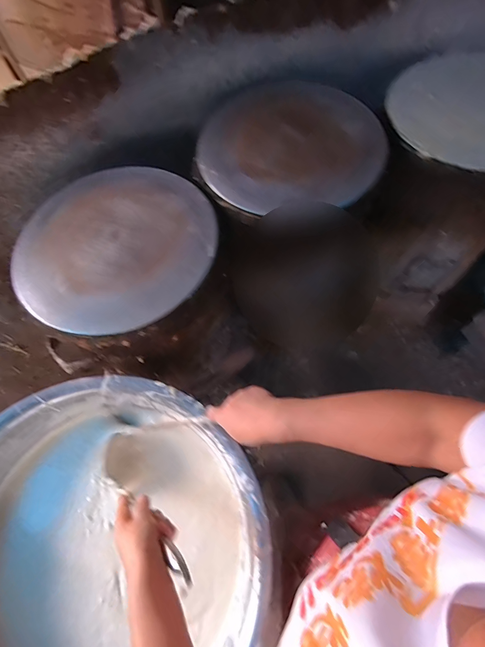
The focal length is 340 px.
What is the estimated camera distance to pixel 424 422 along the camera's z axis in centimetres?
34.6

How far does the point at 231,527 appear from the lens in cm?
62.1

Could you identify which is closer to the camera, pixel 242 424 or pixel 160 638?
pixel 160 638

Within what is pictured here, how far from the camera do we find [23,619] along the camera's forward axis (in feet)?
1.89

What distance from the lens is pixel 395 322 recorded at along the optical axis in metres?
1.38

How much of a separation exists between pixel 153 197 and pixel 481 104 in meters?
0.70

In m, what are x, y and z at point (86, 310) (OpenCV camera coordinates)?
(-0.261, -0.022, 0.573)

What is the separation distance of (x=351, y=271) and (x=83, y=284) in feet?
2.44

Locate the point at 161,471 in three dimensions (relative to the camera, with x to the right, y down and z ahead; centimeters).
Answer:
(-15.6, 28.5, 65.8)

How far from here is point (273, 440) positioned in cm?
42.8

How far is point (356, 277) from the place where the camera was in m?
1.07

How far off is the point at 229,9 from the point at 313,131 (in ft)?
1.06

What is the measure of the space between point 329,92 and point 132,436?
0.84 meters

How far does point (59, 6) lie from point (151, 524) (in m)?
1.29

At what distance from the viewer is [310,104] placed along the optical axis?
72.6cm

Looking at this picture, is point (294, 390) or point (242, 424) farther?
point (294, 390)

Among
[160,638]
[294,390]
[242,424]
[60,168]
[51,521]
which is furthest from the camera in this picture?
[294,390]

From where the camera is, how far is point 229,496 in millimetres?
639

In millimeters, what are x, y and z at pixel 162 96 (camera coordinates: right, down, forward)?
(-194, -552, 832)

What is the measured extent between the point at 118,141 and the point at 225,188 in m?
0.39

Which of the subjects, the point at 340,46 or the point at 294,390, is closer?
the point at 340,46

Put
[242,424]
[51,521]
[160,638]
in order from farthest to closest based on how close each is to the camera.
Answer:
[51,521] → [242,424] → [160,638]

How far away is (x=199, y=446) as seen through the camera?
668 millimetres
